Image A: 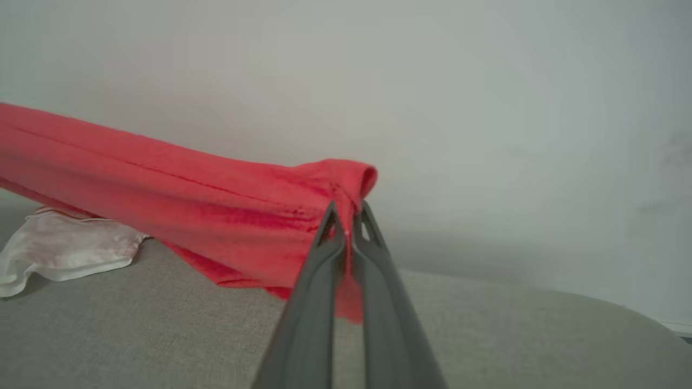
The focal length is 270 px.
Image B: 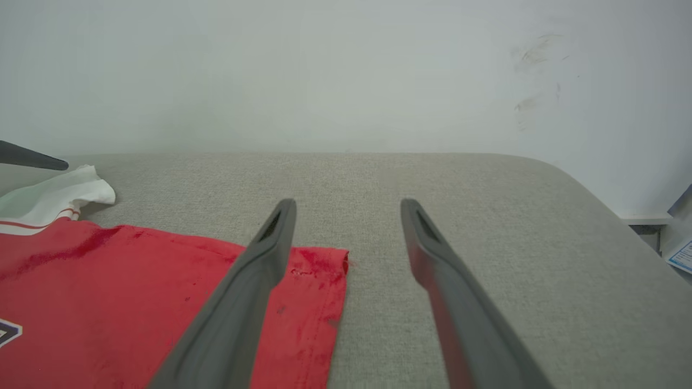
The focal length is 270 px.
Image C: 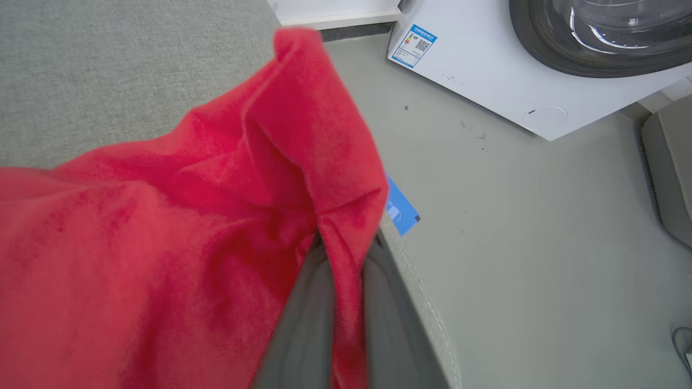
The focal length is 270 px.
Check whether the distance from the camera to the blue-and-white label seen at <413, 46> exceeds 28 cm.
yes
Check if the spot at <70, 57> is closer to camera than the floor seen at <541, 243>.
yes
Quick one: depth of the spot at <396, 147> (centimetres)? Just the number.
61.5
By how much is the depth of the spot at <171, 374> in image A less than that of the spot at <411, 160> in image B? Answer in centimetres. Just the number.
19.5
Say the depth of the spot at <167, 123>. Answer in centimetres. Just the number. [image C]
14.7
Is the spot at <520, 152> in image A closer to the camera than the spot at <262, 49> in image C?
no
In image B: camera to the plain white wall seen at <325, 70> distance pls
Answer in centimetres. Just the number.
48.7
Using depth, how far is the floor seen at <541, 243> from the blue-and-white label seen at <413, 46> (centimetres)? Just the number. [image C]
59.4
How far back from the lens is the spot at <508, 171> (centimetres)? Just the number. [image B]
35.3
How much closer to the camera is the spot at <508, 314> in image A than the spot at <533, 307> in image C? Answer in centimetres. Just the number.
31.4
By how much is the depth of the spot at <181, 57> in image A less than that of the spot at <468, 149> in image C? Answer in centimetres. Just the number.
41.1
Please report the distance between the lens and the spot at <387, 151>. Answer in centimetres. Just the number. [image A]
31.6
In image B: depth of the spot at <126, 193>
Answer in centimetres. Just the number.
30.7
